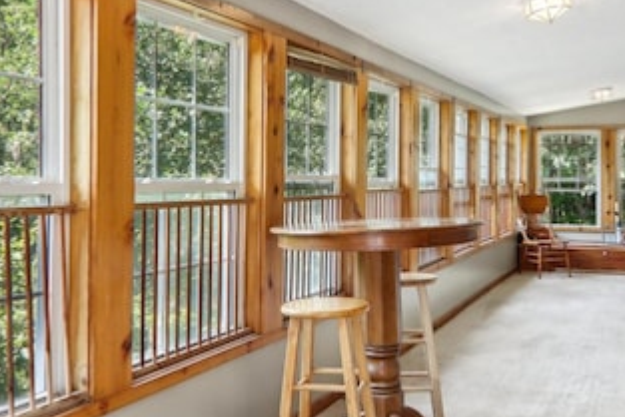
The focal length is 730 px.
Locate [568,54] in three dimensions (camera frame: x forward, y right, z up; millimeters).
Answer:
(5686, 2091, 1256)

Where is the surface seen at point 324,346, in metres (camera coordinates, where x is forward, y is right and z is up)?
(3.86, 0.07, -0.72)

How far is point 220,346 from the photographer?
119 inches

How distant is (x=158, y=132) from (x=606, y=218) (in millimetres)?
8239

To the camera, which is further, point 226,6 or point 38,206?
point 226,6

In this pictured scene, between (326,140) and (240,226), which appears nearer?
(240,226)

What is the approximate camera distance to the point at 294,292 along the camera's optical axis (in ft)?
12.2

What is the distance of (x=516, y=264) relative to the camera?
8.83m

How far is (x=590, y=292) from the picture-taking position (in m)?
7.17

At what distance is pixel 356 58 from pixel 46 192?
7.81 ft

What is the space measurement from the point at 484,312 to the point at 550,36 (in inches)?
98.1

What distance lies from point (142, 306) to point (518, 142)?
763 centimetres

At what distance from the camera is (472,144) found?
23.3 feet

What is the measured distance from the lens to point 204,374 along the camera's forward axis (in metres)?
2.86

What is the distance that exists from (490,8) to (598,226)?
6.43m

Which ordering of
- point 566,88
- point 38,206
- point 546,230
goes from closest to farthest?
point 38,206 → point 566,88 → point 546,230

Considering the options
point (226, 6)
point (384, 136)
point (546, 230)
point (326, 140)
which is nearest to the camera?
point (226, 6)

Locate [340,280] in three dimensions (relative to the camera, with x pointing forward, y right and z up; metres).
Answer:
(4.15, 0.17, -0.41)

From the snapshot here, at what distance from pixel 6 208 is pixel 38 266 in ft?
0.76

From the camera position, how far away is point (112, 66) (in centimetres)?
236

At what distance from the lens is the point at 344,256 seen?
4102 millimetres

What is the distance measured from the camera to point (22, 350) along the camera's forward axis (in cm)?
223

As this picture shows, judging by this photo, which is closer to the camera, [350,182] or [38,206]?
[38,206]
